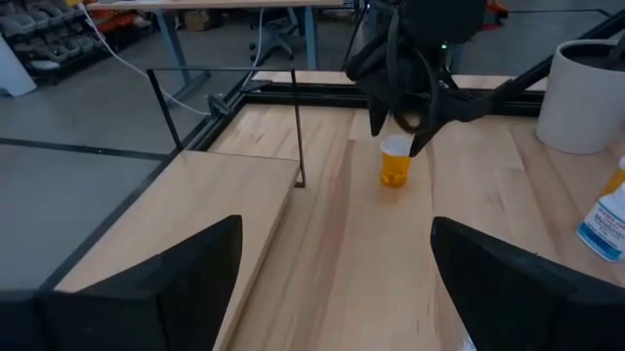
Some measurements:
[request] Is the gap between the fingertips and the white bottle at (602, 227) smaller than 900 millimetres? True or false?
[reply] True.
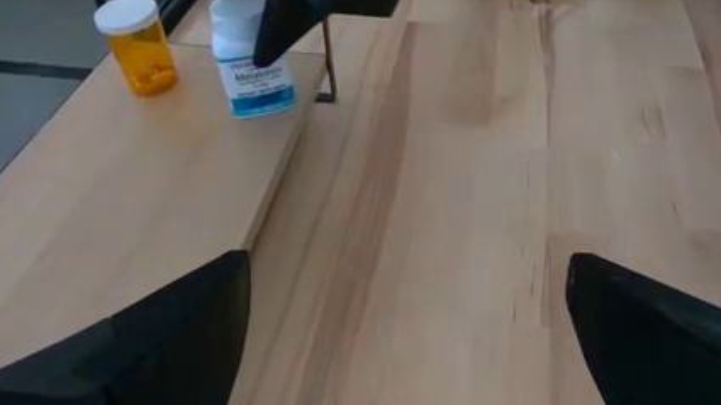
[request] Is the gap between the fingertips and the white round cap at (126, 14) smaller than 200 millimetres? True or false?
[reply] False.
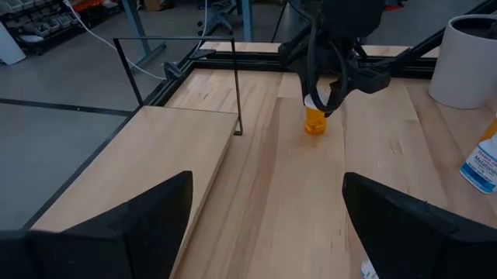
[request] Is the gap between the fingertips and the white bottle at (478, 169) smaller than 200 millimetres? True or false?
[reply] False.
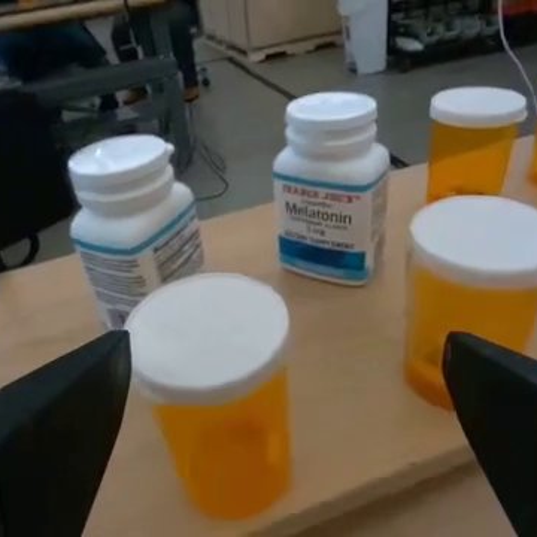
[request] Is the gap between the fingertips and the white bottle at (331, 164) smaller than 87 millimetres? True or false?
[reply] False.
